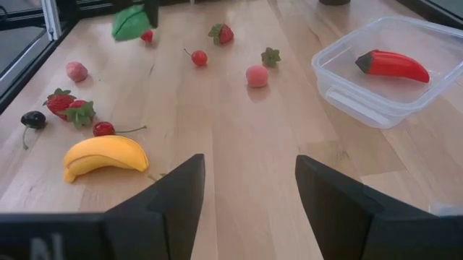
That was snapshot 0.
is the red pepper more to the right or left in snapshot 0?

right

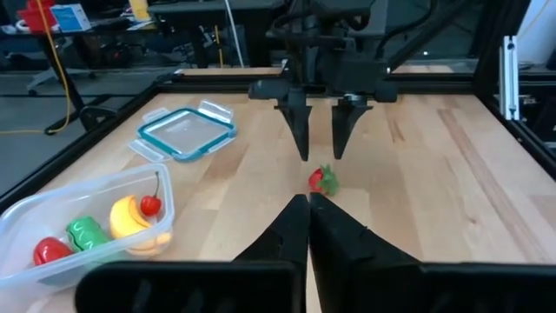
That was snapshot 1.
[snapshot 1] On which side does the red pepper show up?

left

